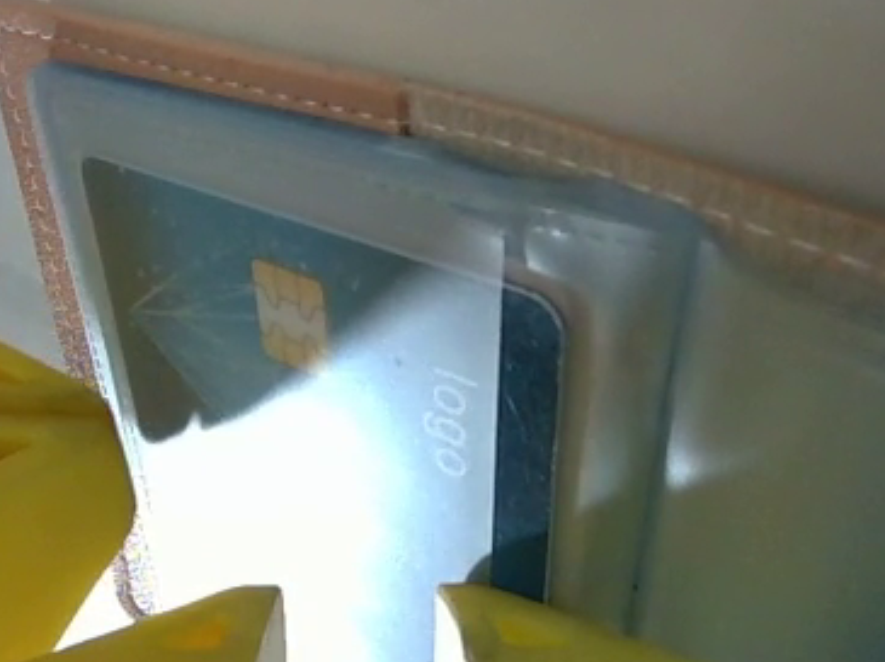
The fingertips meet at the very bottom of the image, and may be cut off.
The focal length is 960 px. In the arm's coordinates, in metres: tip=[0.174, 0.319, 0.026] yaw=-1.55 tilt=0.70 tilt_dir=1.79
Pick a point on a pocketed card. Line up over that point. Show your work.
Pocketed card: pixel (333, 413)
Spot straight below the gripper: (409, 586)
Error right in the picture ≈ -0.010 m
Error up in the picture ≈ 0.018 m
Picture right, in the arm's axes = (cos(yaw), sin(yaw)) = (cos(-1.55), sin(-1.55)) = (0.021, -1.000)
Picture up, in the arm's axes = (-sin(yaw), cos(yaw)) = (1.000, 0.021)
Move = error right × picture right + error up × picture up = -0.010 × (0.021, -1.000) + 0.018 × (1.000, 0.021) = (0.018, 0.010) m
New position = tip + move = (0.174, 0.319) + (0.018, 0.010) = (0.192, 0.329) m
Distance to move = √(0.018² + 0.010²) = 0.021 m
Lined up already (within 0.02 m)? 0.021 ≥ 0.02, so no
